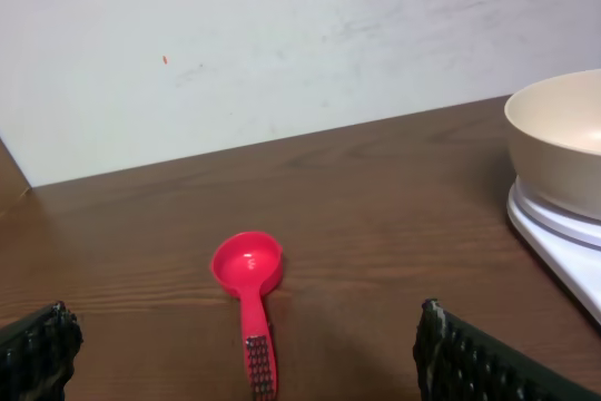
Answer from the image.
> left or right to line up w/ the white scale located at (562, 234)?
right
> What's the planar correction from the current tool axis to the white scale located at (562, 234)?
0.234 m to the right, then 0.069 m down
